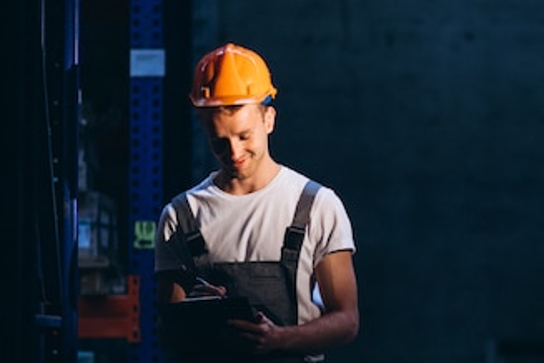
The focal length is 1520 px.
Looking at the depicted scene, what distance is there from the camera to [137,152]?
7.14 m

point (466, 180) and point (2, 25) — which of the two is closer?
point (2, 25)

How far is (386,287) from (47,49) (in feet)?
21.9

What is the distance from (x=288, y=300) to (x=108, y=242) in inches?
140

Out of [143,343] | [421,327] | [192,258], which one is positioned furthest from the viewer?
[421,327]

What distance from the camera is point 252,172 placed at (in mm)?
4502

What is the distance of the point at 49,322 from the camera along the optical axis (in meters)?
4.97

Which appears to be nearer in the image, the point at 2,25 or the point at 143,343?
the point at 2,25

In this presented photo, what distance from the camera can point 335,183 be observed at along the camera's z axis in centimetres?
1174

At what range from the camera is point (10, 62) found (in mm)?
4648

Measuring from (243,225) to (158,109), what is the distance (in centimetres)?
275

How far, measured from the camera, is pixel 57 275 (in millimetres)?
5163

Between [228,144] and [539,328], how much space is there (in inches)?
298

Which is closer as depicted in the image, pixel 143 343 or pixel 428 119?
pixel 143 343

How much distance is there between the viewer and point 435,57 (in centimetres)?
1186

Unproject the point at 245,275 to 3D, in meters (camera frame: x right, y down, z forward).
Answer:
(-0.08, 0.27, 4.45)

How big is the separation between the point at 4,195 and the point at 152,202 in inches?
95.3

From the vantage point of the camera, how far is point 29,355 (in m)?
4.66

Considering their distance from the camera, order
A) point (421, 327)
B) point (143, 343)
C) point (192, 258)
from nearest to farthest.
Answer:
point (192, 258) → point (143, 343) → point (421, 327)

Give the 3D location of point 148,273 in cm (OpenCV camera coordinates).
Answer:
(-58, 44, 722)

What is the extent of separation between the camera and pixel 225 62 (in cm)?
460

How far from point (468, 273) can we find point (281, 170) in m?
7.33

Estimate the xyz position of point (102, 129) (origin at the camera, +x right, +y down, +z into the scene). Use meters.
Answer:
(-0.89, -0.27, 8.05)
